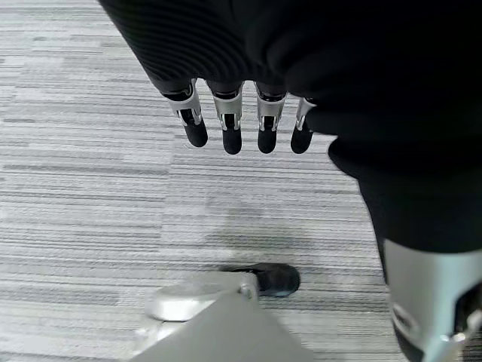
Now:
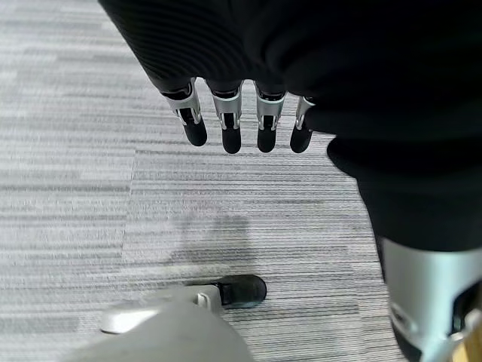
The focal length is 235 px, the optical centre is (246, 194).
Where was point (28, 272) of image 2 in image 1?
[74, 247]
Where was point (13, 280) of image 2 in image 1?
[60, 253]
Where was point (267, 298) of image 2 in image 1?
[300, 288]
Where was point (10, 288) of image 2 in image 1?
[58, 261]
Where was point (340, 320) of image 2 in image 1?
[376, 317]
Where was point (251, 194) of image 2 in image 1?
[286, 182]
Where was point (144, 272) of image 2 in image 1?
[181, 253]
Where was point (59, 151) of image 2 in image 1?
[104, 135]
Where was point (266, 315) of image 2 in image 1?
[299, 305]
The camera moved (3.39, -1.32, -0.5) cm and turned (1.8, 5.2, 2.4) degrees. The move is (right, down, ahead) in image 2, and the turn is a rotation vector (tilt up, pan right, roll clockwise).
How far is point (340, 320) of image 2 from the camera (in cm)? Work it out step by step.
Same point in image 1: (376, 317)
Lens distortion: small
With the camera's turn undone = (376, 317) rotated by (-1.8, -5.2, -2.4) degrees = (356, 316)
Parallax in x = 356 - 340 = 16 px
Pixels from centre = 356 - 246 = 110 px
Depth = (focal length * move right - pixels from centre * move ahead) / parallax = (235 * 3.39 - 110 * (-0.5)) / 16 = (796.65 - (-55)) / 16 = 851.65 / 16 = 53.2 cm
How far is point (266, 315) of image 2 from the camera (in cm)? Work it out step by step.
Same point in image 1: (299, 305)
Lens distortion: small
With the camera's turn undone = (299, 305) rotated by (-1.8, -5.2, -2.4) degrees = (282, 310)
Parallax in x = 282 - 266 = 16 px
Pixels from centre = 282 - 246 = 36 px
Depth = (focal length * move right - pixels from centre * move ahead) / parallax = (235 * 3.39 - 36 * (-0.5)) / 16 = (796.65 - (-18)) / 16 = 814.65 / 16 = 50.9 cm
